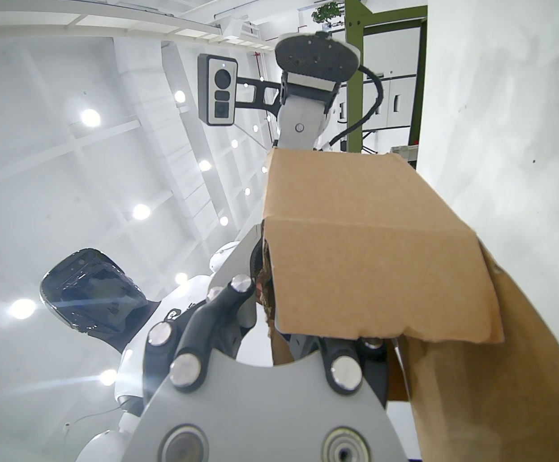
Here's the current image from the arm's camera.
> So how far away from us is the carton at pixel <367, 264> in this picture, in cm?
7.0
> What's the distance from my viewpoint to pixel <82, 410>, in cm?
261.9
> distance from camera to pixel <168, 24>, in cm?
323.3
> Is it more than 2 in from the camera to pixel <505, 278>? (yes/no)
yes
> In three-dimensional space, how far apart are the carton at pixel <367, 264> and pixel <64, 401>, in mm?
4321
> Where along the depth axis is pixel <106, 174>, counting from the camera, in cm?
342.1
